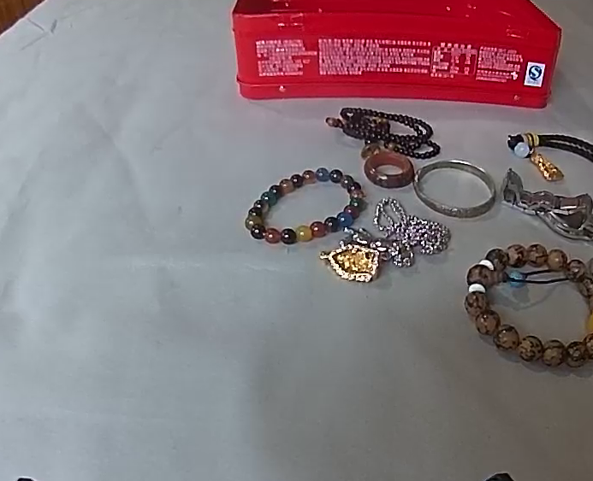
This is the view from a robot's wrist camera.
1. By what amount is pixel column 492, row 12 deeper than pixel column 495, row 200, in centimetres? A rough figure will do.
~19 cm
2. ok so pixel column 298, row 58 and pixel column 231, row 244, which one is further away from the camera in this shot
pixel column 298, row 58
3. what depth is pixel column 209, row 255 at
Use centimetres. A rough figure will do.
~26 cm
